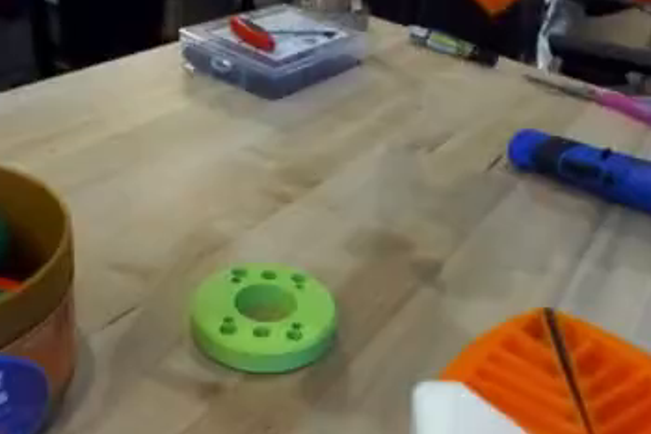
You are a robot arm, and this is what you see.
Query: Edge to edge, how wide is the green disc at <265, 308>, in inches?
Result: roughly 3.4 in
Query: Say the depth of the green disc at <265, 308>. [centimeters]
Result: About 43.1 cm.
